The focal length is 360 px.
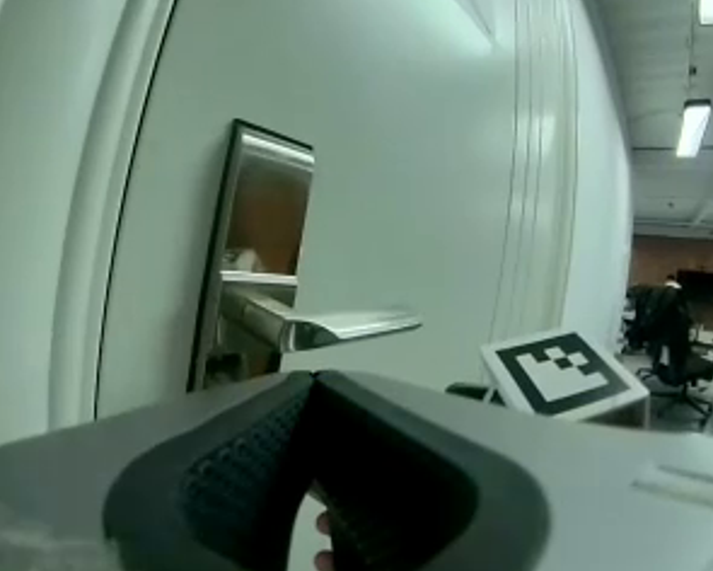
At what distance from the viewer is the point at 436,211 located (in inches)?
16.41

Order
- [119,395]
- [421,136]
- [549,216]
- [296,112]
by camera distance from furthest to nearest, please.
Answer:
1. [549,216]
2. [421,136]
3. [296,112]
4. [119,395]

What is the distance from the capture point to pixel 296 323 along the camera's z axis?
23.6 centimetres

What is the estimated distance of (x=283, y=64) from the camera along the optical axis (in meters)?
0.227

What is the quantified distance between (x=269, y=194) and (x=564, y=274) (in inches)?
33.93

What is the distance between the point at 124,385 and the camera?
201mm

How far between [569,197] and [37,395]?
101.3 centimetres

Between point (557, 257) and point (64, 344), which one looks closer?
point (64, 344)

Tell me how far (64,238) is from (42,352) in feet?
0.204

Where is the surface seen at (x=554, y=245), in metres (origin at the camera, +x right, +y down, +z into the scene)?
(0.465, -0.075, 0.829)

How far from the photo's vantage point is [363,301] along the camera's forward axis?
35.2 centimetres

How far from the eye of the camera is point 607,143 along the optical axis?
1.510 m

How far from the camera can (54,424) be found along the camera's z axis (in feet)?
0.550

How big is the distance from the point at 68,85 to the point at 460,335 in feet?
1.696

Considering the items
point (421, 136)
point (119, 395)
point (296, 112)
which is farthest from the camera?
point (421, 136)

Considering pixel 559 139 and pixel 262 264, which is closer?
pixel 262 264

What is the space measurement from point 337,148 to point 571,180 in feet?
2.616

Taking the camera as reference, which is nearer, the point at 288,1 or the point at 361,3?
the point at 288,1

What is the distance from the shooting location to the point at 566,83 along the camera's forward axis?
78.5 cm

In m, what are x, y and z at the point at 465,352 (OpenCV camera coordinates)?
(0.158, 0.099, 0.550)

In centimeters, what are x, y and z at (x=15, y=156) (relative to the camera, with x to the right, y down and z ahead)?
(-15.5, -5.0, 11.6)

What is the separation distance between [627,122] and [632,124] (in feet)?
0.282

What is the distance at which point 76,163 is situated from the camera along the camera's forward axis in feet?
0.469
